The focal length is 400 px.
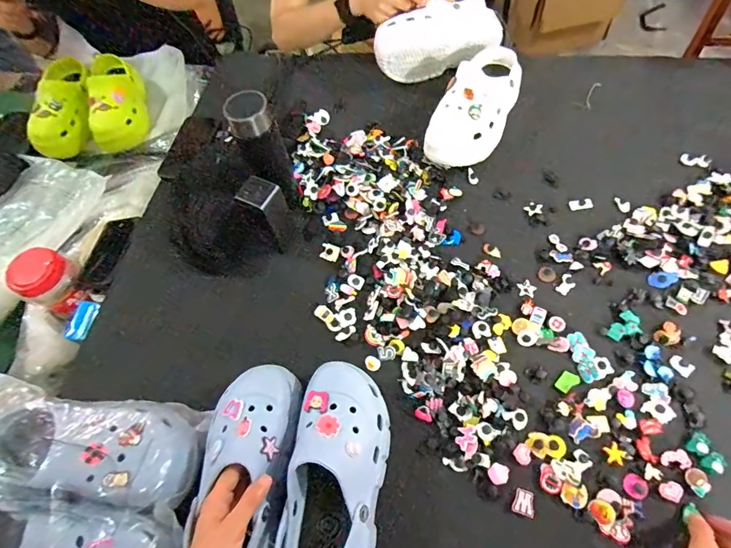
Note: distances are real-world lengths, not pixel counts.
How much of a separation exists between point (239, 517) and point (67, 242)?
66.8cm

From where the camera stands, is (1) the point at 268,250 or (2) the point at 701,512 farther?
(1) the point at 268,250

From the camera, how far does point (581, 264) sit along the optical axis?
610mm

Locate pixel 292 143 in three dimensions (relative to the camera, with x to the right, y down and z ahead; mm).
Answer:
(-137, -246, 754)

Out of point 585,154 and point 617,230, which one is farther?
point 585,154

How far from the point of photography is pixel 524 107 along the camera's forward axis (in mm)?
775

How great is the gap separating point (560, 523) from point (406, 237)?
0.425 m

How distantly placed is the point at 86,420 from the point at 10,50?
1.041 meters

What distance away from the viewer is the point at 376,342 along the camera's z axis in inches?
22.72

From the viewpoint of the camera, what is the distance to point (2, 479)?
439 millimetres

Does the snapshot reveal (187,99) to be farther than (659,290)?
Yes

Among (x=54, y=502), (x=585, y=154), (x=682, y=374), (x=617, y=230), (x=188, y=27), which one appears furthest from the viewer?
(x=188, y=27)

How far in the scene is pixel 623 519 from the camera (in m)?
0.460

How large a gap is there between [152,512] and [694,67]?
1156mm

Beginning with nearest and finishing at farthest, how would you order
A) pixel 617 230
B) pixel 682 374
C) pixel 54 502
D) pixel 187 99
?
pixel 54 502 → pixel 682 374 → pixel 617 230 → pixel 187 99

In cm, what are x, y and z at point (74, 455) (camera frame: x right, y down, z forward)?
(-32.2, 20.1, 44.3)

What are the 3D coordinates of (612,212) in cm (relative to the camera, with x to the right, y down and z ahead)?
(39.5, -9.8, 64.6)

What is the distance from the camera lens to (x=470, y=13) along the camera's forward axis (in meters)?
0.768

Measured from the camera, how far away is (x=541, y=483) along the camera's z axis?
48.3 centimetres

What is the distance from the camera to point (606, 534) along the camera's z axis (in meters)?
0.455

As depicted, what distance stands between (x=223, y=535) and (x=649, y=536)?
18.07 inches

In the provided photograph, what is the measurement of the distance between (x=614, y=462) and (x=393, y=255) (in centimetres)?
39.2

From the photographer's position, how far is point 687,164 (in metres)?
0.674
